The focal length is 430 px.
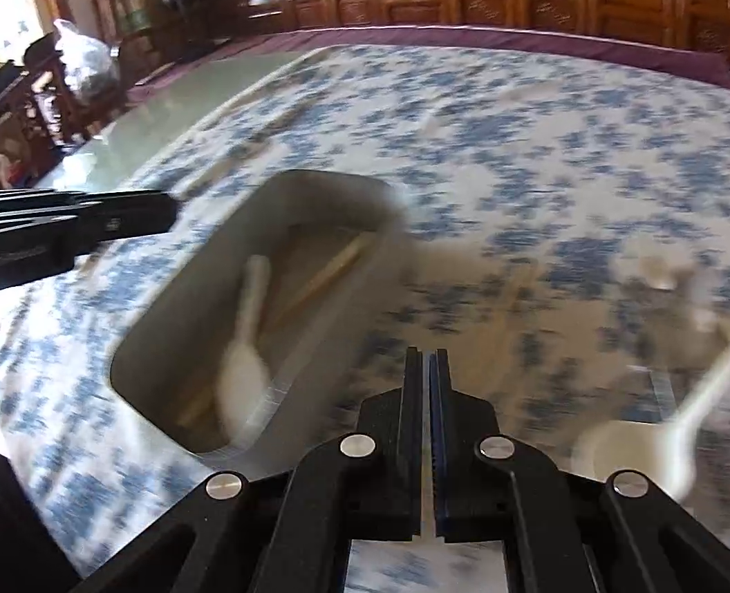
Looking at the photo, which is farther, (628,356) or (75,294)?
(75,294)

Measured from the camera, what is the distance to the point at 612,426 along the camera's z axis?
0.190 metres

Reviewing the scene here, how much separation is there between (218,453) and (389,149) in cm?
33.3

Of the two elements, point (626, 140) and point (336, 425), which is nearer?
point (336, 425)

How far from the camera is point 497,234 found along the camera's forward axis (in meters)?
0.301

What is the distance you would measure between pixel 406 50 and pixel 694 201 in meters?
0.544

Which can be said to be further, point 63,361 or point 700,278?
point 63,361

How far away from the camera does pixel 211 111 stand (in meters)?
0.622

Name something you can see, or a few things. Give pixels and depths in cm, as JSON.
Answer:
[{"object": "white spoon", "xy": [634, 448], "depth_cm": 17.8}]

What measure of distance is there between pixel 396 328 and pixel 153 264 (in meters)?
0.247

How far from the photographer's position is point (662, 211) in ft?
0.917

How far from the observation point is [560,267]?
0.269 metres

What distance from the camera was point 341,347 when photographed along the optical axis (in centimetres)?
23.0

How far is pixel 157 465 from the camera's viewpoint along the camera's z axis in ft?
0.758

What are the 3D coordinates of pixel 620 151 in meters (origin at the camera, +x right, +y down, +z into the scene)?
(0.247, -0.140, 0.344)

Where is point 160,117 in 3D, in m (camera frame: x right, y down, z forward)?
(-0.400, -0.324, 0.690)

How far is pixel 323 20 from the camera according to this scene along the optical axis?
4.498 ft

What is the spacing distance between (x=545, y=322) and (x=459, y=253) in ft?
0.273
